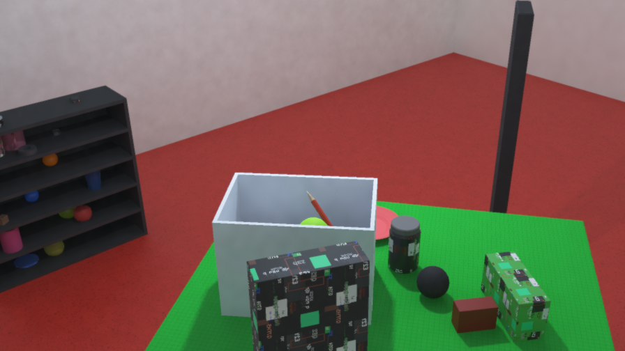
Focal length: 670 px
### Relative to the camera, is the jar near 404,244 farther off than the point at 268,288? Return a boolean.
true

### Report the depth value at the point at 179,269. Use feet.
9.5 ft

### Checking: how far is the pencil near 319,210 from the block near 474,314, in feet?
1.2 ft

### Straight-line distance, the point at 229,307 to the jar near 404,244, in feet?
1.3 ft

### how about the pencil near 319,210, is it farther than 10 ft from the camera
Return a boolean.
false

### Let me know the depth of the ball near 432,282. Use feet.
4.4 ft

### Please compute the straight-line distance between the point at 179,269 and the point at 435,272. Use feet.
5.8 ft

